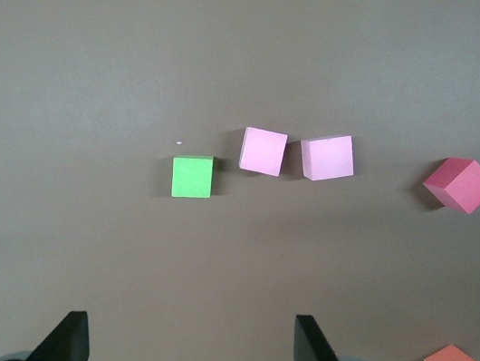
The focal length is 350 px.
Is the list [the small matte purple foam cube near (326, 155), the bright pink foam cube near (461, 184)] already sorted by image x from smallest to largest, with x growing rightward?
Yes
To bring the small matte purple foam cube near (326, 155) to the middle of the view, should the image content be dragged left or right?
Left
